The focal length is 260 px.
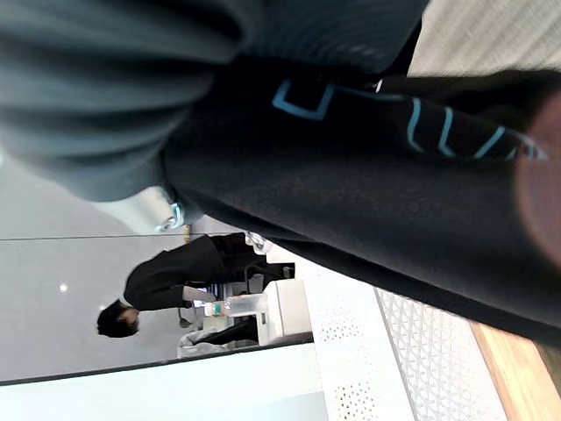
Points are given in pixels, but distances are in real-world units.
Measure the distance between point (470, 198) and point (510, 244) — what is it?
1.7 centimetres

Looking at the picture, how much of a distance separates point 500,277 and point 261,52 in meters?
0.09

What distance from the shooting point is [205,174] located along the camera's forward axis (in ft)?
0.28

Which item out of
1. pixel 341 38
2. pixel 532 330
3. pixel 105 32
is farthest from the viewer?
pixel 532 330

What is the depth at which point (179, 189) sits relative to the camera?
0.312 ft

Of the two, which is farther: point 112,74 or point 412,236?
point 412,236

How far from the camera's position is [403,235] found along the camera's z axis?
79 mm

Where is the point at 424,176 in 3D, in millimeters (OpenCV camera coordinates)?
(44, -13, 77)

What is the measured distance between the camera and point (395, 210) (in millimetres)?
78

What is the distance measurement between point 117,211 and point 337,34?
9.0 cm

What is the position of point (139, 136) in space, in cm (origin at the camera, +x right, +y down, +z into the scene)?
(-3.4, -2.1, 6.7)

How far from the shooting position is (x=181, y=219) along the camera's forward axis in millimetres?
106

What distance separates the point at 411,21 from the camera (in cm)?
7.2

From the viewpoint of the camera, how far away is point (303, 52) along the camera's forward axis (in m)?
0.08

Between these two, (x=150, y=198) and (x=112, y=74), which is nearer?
(x=112, y=74)

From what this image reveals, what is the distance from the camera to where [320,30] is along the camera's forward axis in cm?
7.1

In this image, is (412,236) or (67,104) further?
(412,236)

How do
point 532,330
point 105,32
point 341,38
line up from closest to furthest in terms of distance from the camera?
point 105,32 < point 341,38 < point 532,330

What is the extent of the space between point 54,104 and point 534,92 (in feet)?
0.50

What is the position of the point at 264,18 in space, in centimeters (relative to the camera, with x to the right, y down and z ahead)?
(-0.2, -4.9, 6.4)

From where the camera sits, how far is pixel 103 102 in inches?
2.17

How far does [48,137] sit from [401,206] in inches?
3.60

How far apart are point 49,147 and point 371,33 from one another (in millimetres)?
89
